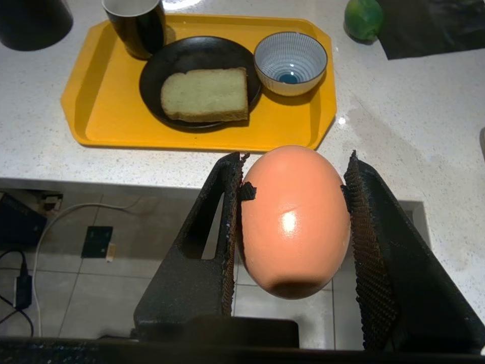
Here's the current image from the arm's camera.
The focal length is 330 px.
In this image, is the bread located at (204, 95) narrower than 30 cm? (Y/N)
Y
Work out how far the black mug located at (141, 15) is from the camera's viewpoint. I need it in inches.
19.5 in
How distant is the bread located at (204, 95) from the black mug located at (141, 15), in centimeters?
15.1 cm
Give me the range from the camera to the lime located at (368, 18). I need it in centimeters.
57.6 cm
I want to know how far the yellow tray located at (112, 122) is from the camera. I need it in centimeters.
52.2 cm
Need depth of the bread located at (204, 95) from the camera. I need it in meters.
0.511 m
